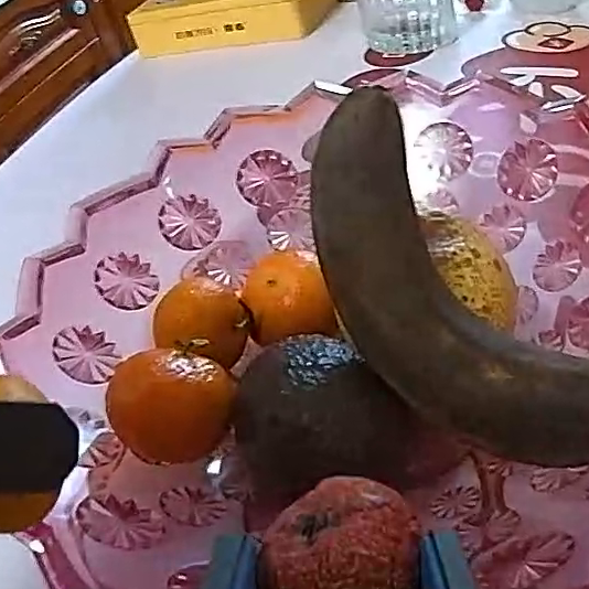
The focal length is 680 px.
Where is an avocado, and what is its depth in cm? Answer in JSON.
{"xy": [312, 413], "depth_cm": 20.2}
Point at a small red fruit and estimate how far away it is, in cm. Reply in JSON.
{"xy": [343, 552], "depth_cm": 11.2}
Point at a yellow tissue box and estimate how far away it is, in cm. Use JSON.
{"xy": [252, 4], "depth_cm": 52.9}
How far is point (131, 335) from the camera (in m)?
0.274
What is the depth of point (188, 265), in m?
0.300
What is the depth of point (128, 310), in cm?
27.8
